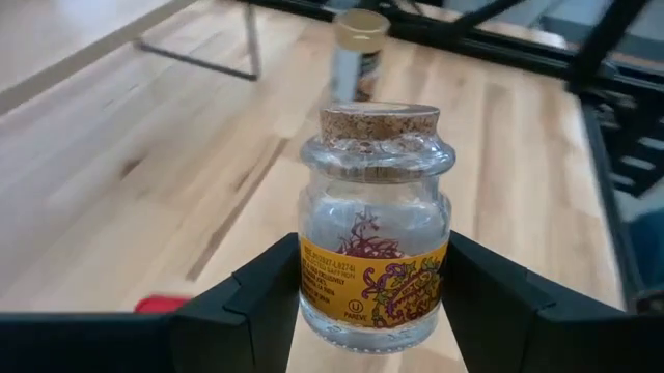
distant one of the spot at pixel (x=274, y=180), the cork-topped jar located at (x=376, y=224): spot at pixel (x=274, y=180)
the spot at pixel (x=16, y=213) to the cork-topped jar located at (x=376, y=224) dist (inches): 15.0
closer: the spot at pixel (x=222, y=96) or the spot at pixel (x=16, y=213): spot at pixel (x=16, y=213)
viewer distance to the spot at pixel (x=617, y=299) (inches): 12.1
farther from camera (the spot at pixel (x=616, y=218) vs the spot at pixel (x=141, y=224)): spot at pixel (x=616, y=218)
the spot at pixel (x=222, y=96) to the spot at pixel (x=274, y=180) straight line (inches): 6.6
